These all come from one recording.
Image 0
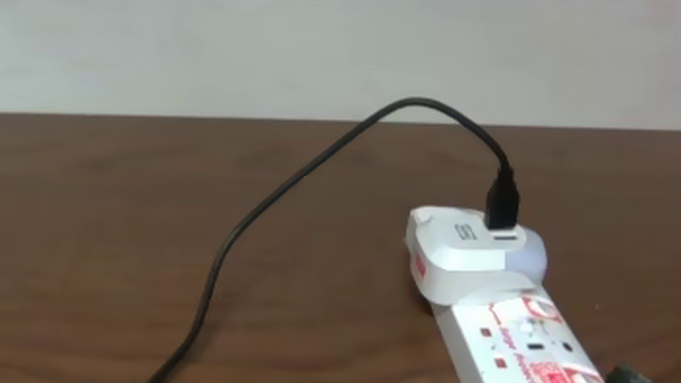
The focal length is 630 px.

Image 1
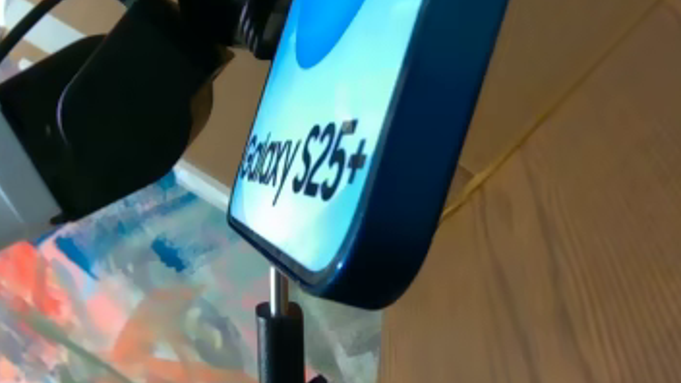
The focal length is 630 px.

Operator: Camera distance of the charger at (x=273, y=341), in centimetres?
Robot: 8.9 cm
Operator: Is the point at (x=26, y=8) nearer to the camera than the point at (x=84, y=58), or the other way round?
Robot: the point at (x=84, y=58)
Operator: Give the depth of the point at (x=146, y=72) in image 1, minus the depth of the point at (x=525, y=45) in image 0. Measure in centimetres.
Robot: -41.6 cm
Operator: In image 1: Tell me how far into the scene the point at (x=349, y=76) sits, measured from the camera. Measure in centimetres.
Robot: 7.4 cm
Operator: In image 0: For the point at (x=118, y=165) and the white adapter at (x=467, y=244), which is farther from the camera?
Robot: the point at (x=118, y=165)
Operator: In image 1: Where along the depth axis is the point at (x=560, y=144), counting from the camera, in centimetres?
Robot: 66.4 cm
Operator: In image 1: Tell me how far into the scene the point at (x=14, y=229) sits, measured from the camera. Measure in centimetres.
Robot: 22.3 cm
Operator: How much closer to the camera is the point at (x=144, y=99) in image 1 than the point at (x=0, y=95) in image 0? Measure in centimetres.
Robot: 36.5 cm
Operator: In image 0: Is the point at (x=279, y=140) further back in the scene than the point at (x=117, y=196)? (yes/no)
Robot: yes
